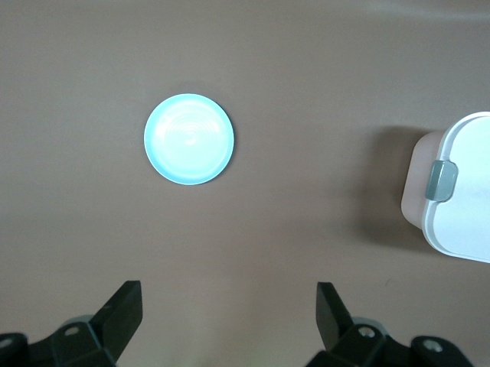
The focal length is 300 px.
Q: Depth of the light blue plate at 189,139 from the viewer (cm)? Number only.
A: 61.8
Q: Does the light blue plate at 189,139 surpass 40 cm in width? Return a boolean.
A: false
